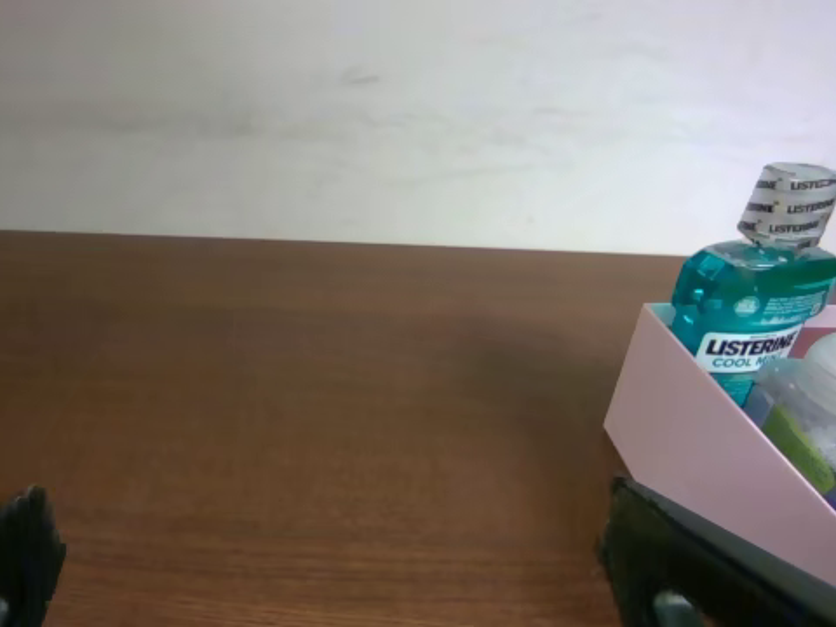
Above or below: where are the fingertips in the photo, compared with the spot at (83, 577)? The fingertips appear above the spot at (83, 577) in the photo.
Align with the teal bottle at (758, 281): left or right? I'd say right.
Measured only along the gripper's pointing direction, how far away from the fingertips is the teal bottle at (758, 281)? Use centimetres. Something like 17.8 cm.
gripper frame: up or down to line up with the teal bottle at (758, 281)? Move down.
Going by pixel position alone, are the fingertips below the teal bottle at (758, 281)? Yes.
